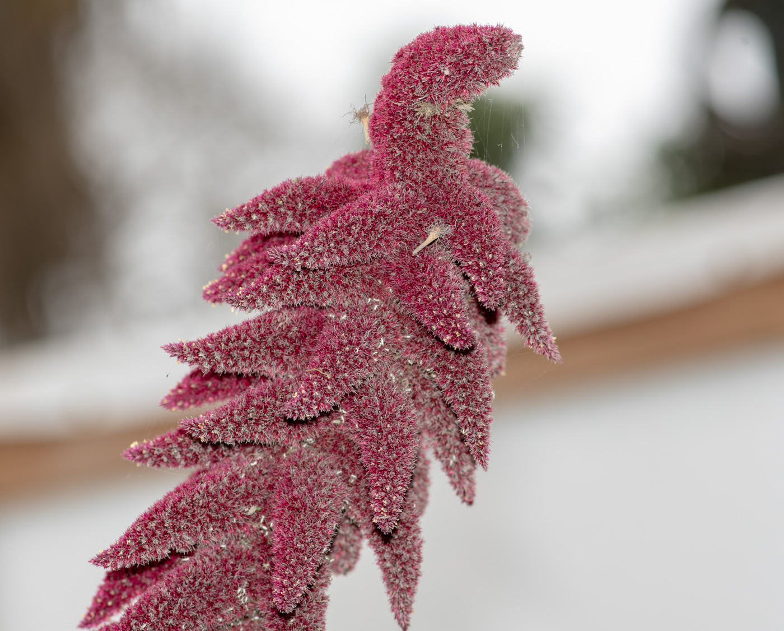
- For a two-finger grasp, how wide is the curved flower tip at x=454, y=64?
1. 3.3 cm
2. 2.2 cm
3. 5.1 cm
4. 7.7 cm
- 2
